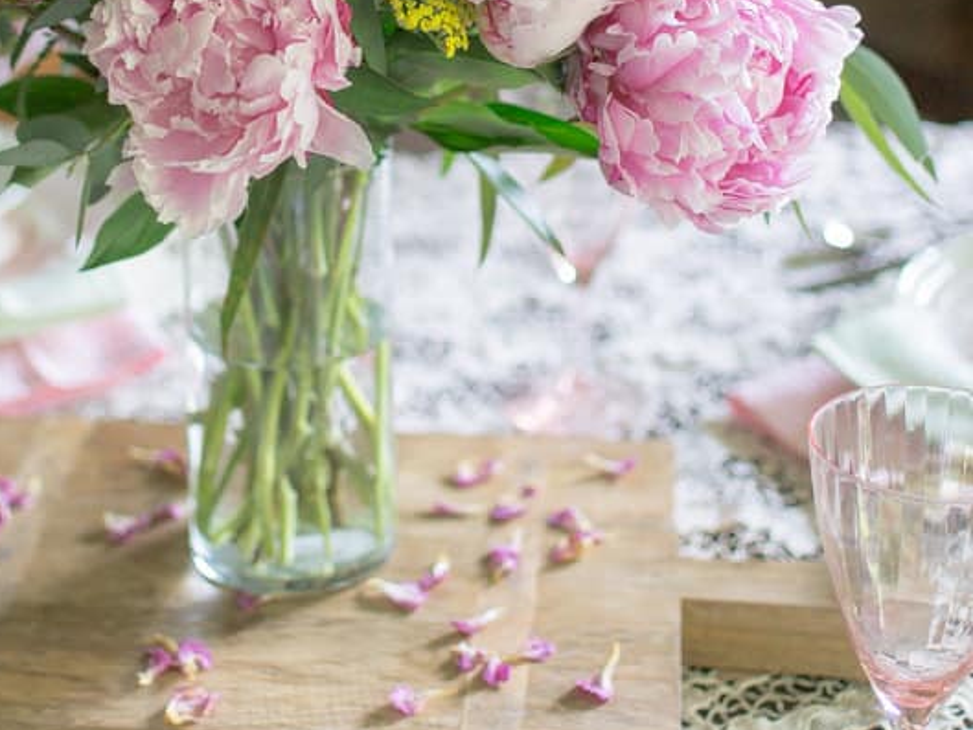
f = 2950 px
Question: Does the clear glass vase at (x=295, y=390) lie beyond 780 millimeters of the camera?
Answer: yep

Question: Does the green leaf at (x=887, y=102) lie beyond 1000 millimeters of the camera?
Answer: yep

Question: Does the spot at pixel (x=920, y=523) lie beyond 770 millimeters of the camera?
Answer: yep

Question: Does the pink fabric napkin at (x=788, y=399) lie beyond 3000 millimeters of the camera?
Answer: nope

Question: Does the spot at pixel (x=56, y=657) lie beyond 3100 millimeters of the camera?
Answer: nope

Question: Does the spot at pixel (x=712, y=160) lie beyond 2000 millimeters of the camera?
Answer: nope

